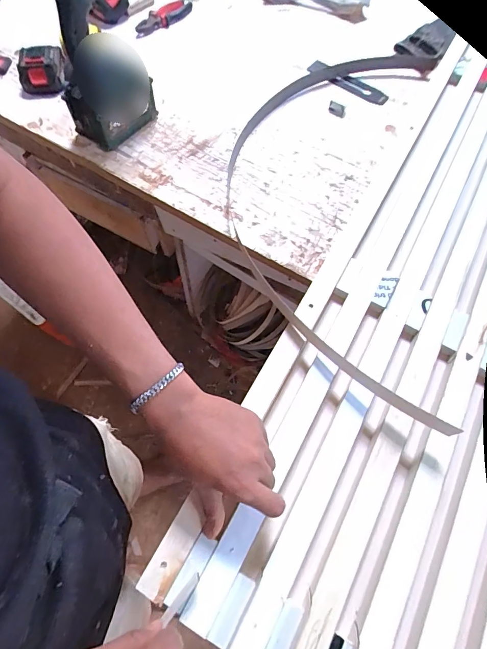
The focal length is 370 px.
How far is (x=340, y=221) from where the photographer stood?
23.98 inches

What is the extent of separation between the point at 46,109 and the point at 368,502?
906 millimetres

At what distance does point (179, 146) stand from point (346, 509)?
650mm

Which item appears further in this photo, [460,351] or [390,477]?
[460,351]

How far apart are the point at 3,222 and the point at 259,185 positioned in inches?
18.10

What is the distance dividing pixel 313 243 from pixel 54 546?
0.509 meters

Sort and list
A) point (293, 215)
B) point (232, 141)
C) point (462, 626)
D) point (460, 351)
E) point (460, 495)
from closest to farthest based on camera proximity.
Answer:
point (462, 626), point (460, 495), point (460, 351), point (293, 215), point (232, 141)

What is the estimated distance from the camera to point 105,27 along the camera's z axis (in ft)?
2.933

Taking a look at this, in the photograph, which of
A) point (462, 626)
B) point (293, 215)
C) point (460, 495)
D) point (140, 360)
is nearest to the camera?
point (140, 360)

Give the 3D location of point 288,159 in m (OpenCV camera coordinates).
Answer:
(0.081, -0.297, 0.661)

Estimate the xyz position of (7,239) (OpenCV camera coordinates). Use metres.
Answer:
(-0.179, -0.065, 0.277)

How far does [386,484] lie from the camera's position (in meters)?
0.413

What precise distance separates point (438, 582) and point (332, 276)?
0.369m

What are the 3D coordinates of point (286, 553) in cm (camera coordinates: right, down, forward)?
(4.4, 23.7, 37.9)

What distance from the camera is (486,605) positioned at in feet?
1.197

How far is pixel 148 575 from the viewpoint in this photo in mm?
359

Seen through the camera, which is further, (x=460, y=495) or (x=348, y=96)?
(x=348, y=96)

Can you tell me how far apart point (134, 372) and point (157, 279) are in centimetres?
114.2

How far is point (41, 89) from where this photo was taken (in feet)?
2.425

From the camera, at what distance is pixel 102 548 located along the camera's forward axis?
335 millimetres

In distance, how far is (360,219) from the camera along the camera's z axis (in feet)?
1.939

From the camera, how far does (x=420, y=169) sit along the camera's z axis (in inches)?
25.59

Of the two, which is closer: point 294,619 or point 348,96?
point 294,619
